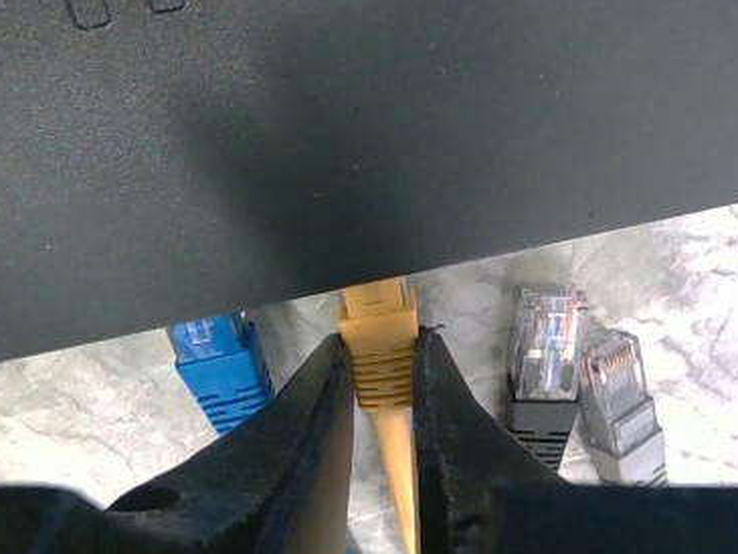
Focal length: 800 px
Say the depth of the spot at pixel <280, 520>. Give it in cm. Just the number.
7.3
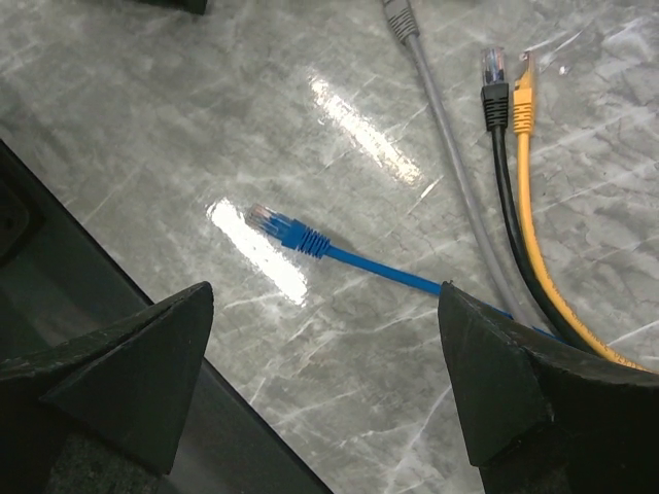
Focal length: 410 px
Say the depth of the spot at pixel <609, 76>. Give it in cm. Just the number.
21.1
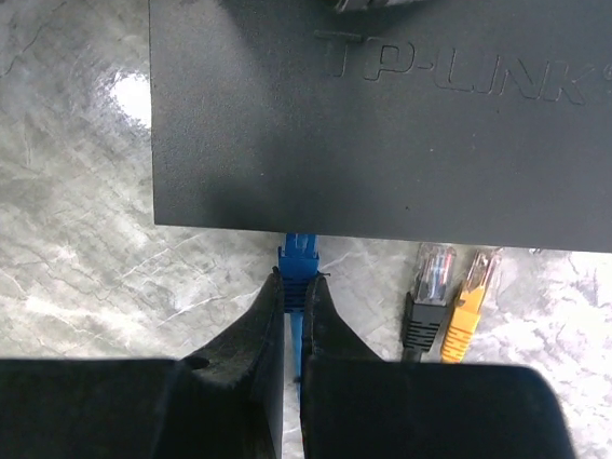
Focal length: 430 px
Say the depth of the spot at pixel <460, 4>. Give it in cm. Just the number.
10.3
